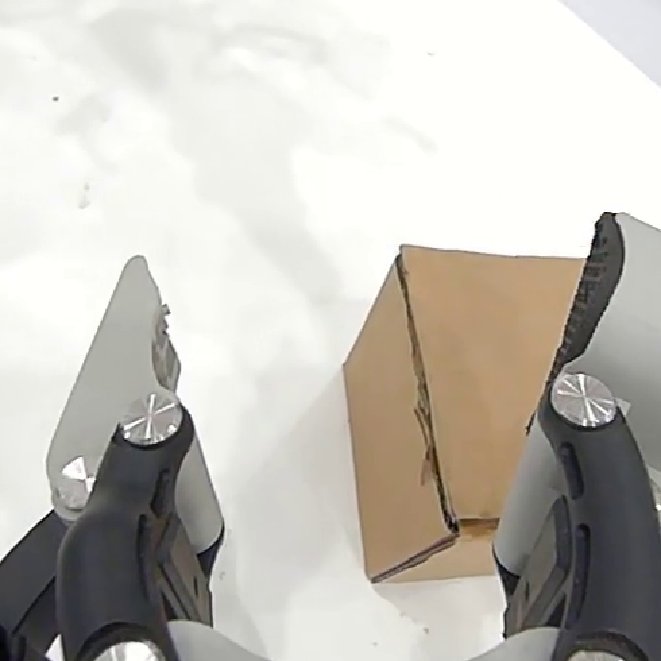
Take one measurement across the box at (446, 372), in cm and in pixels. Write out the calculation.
Physical size ≈ 10.6 cm
Opposite edges: (385, 581), (481, 254)
Size in pixels = √((481 - 385)² + (581 - 254)²) = 341 px
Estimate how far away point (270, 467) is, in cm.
23.3
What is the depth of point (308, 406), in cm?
24.9
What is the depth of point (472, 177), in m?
0.335
